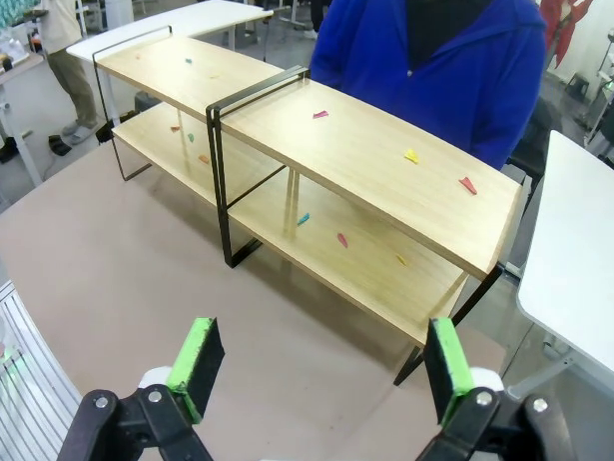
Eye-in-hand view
Question: Less than 140 cm from the camera: is that where the spot at pixel [55, 153] is? Yes or no?
Answer: no

Question: The spot at pixel [362, 322] — depth in centimetres? Reply in plain English.
Answer: Approximately 67.0 cm.

Question: How far would I have to move to get from the spot at pixel [586, 285] to the spot at pixel [52, 381] in a straight line in centimetres? Reply in plain English.
Answer: roughly 138.5 cm

Question: how far is the spot at pixel [55, 153] from the spot at pixel [362, 322] in real life
(in centimetres) Reply in plain English.
Answer: I get 247.8 cm.

Question: distance camera the spot at pixel [352, 104]
(in centimetres) Reply in plain English.
Answer: I'd say 54.0 cm.

